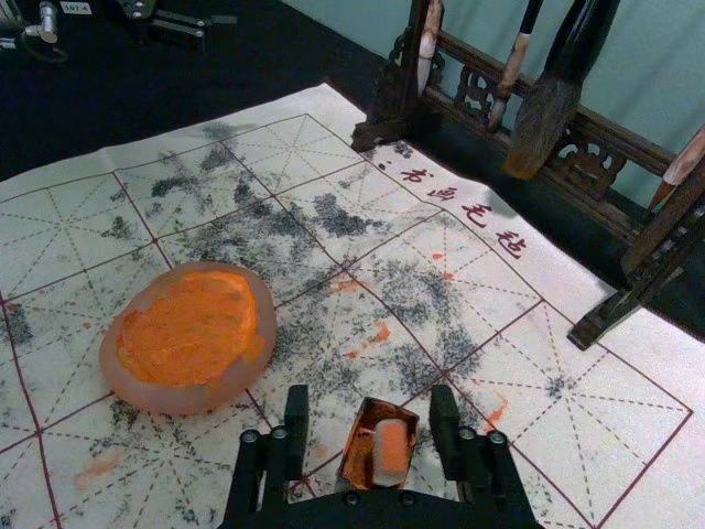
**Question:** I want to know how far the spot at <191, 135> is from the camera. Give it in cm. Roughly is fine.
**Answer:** It's roughly 41 cm from the lens.

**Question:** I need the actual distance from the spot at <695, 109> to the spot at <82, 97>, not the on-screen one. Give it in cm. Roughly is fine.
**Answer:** I'd say 55 cm.

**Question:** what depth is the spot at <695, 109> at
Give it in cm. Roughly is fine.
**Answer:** It's about 32 cm away.

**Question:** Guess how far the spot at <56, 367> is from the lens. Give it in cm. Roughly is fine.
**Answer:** Roughly 24 cm.

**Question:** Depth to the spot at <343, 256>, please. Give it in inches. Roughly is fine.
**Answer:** 12 in.

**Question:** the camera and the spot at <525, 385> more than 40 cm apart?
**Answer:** No.

